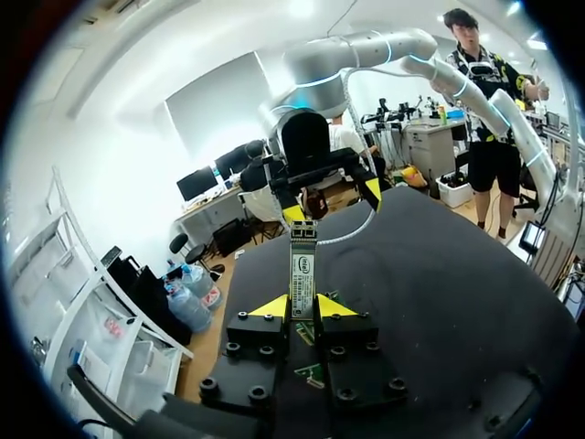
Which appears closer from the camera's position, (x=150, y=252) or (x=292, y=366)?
(x=292, y=366)

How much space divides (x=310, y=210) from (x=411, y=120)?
1725mm

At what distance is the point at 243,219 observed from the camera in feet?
9.544

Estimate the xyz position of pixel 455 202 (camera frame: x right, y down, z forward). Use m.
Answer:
(1.481, -0.203, 1.408)

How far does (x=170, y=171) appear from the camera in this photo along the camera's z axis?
2431 millimetres

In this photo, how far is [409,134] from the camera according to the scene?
1.634m

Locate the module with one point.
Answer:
[302, 269]

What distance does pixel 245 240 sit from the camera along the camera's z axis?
101.53 inches

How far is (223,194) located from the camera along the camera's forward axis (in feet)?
7.283

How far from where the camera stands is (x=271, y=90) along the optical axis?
7.550 feet

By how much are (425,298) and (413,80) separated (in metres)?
3.525

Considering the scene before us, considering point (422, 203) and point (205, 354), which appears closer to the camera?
point (422, 203)

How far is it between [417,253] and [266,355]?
0.415 meters

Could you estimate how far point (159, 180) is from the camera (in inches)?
84.07

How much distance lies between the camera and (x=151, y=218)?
179.3 centimetres

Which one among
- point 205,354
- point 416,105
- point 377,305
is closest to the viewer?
point 377,305

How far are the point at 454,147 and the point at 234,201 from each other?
10.351ft

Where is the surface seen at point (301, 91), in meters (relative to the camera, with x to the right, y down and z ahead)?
(-0.001, -0.262, 0.316)
